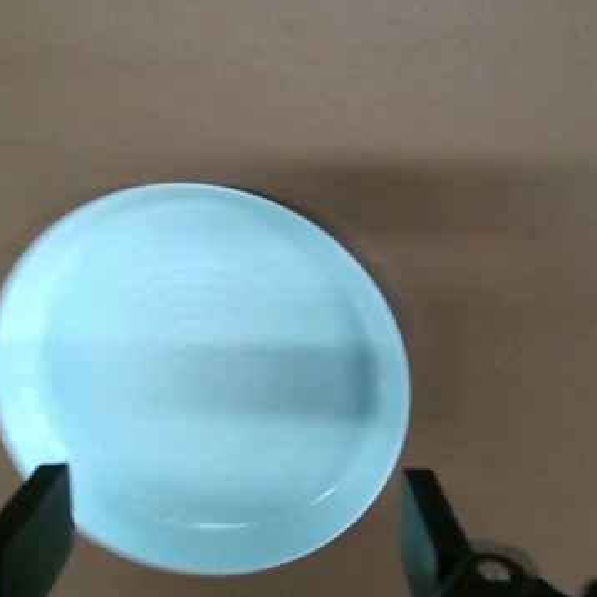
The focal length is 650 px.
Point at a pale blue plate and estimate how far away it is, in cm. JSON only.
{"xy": [192, 346], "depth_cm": 29.4}
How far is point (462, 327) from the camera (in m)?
0.28
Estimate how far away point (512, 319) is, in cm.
27.6
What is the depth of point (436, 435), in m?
0.29
